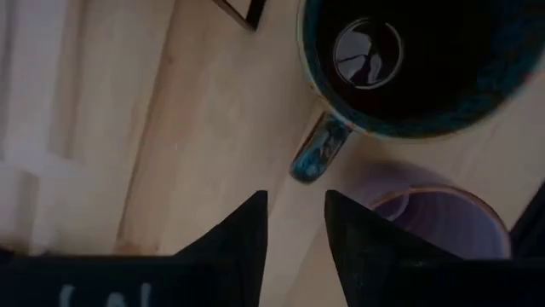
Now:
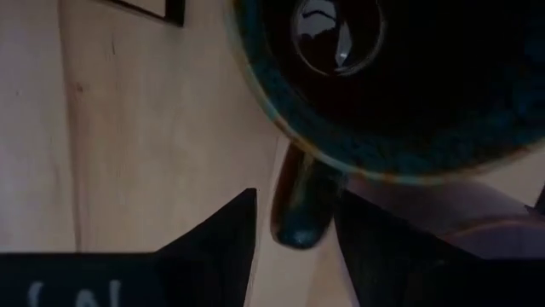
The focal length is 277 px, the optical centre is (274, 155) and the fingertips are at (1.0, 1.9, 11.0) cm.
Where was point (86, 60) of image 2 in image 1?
[181, 41]
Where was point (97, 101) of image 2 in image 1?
[180, 72]
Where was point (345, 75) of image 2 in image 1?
[368, 88]
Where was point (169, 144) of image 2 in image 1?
[223, 114]
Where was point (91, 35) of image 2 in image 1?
[191, 25]
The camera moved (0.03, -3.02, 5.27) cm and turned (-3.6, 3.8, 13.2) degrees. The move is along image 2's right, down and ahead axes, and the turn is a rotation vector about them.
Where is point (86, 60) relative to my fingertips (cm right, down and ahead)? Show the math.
Match in image 1: (181, 41)
Lens distortion: small
With the camera's turn undone = (181, 41) rotated by (3.6, -3.8, -13.2) degrees = (130, 45)
Disparity in x = 130 − 86 = 44 px
Pixels from centre = 130 − 274 = -144 px
Depth = (focal length × move right − pixels from centre × move ahead) ÷ disparity = (277 × 0.03 − (-144) × 5.27) ÷ 44 = (8.31 − (-758.88)) ÷ 44 = 767.19 ÷ 44 = 17.4 cm
Right of the camera ≈ -12.0 cm
Down from the camera ≈ -6.1 cm
Offset = (right, down, depth) − fingertips = (-12.0, -6.1, 17.4) − (1.0, 1.9, 11.0) = (-13.0, -8.0, 6.4) cm
Between the fingers? no
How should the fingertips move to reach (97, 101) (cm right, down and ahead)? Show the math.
Match in image 1: (180, 72)
Lens distortion: small
With the camera's turn undone = (180, 72) rotated by (3.6, -3.8, -13.2) degrees = (138, 77)
Disparity in x = 138 − 97 = 41 px
Pixels from centre = 138 − 274 = -136 px
Depth = (focal length × move right − pixels from centre × move ahead) ÷ disparity = (277 × 0.03 − (-136) × 5.27) ÷ 41 = (8.31 − (-716.72)) ÷ 41 = 725.03 ÷ 41 = 17.7 cm
Right of the camera ≈ -11.5 cm
Down from the camera ≈ -3.5 cm
Offset = (right, down, depth) − fingertips = (-11.5, -3.5, 17.7) − (1.0, 1.9, 11.0) = (-12.5, -5.4, 6.7) cm
Between the fingers? no
